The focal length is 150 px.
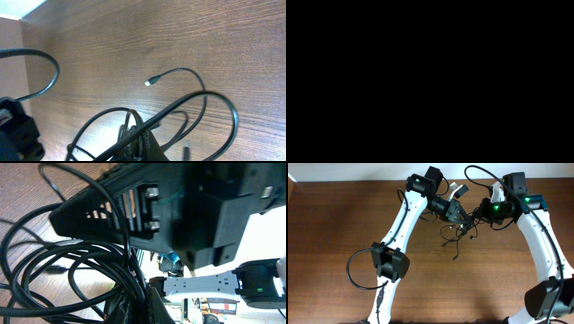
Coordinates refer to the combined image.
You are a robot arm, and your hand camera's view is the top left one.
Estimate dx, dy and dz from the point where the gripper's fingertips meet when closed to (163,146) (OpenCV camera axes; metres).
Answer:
(0.051, 0.119, 0.240)

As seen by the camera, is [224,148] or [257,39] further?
[224,148]

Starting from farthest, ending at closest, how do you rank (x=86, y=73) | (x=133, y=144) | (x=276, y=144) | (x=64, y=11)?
(x=64, y=11), (x=86, y=73), (x=276, y=144), (x=133, y=144)

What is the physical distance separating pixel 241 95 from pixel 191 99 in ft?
0.277

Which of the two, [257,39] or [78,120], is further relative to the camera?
[78,120]

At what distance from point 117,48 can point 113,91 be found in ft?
0.395

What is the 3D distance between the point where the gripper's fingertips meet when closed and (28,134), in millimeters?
119

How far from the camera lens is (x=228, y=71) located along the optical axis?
9.80 inches

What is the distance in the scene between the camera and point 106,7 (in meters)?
0.401

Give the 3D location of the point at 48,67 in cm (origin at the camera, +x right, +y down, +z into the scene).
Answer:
(-41.3, -5.5, 63.8)

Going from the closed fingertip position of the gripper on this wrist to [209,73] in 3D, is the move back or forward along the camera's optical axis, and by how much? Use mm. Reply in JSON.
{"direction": "forward", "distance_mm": 172}

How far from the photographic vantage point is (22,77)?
782 mm

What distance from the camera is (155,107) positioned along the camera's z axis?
0.341 m

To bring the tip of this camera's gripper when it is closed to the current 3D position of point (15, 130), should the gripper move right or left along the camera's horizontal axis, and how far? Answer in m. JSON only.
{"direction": "left", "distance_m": 0.112}

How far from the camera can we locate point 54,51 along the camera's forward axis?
0.592m

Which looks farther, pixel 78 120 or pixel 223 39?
pixel 78 120

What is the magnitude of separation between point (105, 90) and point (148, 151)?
387mm

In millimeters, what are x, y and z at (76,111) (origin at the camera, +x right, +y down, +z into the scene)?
(-240, 117, 537)

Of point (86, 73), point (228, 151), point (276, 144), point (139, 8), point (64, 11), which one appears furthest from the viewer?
point (64, 11)

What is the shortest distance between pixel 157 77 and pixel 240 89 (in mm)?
157

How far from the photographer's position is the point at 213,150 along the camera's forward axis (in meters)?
0.275

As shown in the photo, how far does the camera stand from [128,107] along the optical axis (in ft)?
1.273

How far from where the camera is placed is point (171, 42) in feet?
0.995

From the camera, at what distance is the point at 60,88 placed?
592 mm

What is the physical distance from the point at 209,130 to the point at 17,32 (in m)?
0.996

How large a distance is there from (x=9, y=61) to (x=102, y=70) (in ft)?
2.128

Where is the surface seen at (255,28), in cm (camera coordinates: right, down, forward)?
(17.7, -8.1, 22.3)
